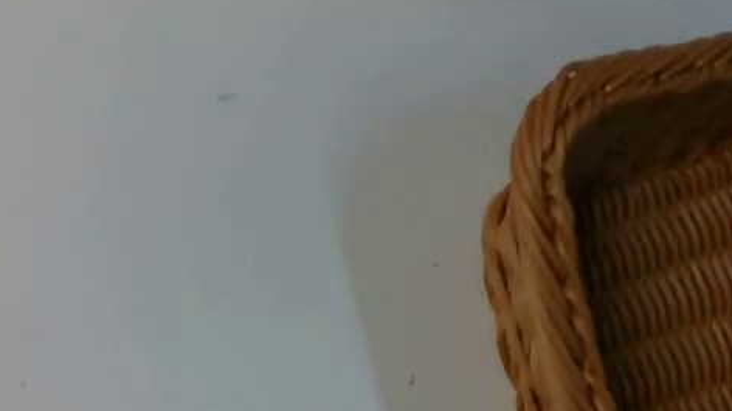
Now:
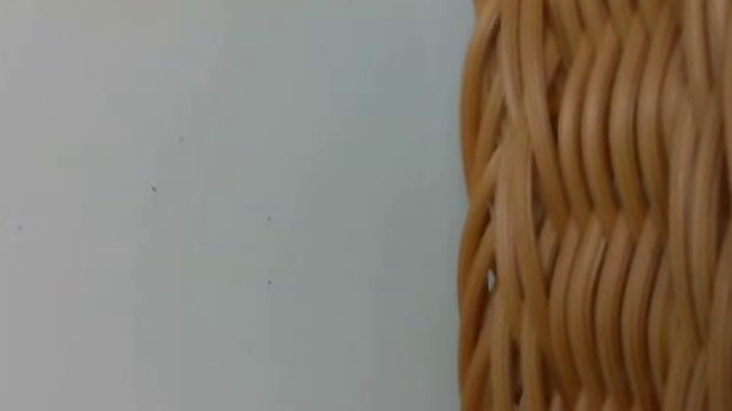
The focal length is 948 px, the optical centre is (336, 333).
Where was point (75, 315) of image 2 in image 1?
out of view
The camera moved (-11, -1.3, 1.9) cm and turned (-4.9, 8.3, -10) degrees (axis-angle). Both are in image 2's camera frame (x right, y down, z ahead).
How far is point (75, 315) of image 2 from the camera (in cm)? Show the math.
In image 1: out of view, so can't triangulate
Depth ≈ 21.2 cm
